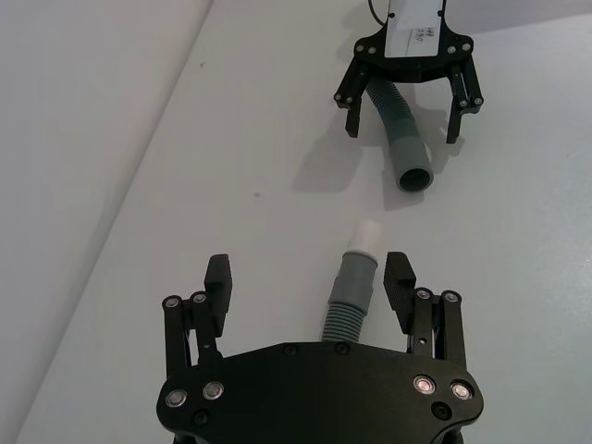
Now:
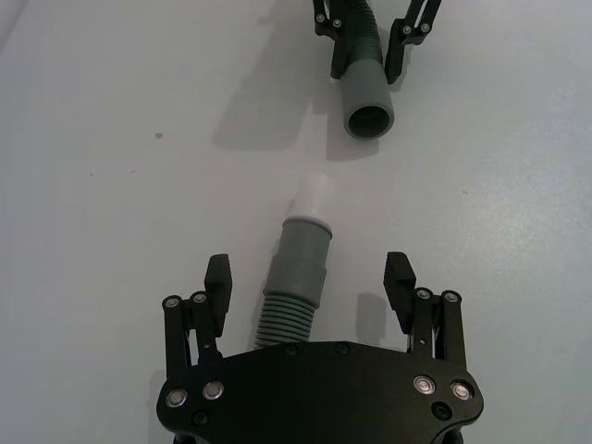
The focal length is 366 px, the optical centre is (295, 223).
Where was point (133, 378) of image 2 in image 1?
hidden
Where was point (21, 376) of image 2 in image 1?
hidden
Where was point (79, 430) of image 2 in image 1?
hidden
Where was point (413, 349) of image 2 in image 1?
on the gripper
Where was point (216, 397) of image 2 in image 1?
on the gripper
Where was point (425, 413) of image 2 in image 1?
on the gripper
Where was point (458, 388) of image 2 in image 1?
on the gripper
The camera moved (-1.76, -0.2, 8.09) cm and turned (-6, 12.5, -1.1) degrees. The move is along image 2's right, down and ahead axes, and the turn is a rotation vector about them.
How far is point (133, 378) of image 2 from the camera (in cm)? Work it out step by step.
In image 1: hidden, so can't triangulate
Depth by eye ≈ 16.2 cm
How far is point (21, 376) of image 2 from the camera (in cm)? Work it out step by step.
In image 1: hidden, so can't triangulate
Depth by eye ≈ 16.6 cm
